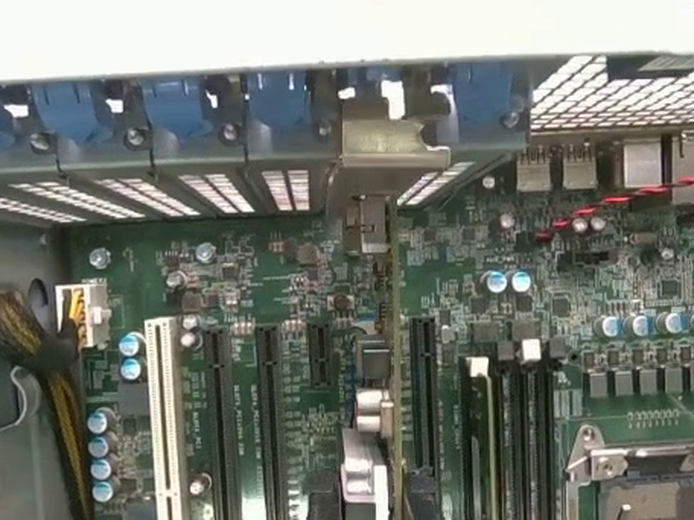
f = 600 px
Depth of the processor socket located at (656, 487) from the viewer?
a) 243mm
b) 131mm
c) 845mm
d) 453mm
a
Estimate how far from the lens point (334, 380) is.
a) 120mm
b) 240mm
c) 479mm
b
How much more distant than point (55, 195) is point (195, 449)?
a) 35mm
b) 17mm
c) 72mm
c
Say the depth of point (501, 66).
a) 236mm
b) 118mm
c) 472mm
b
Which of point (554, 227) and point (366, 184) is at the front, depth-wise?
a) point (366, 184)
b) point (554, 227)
a
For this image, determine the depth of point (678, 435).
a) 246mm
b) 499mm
a
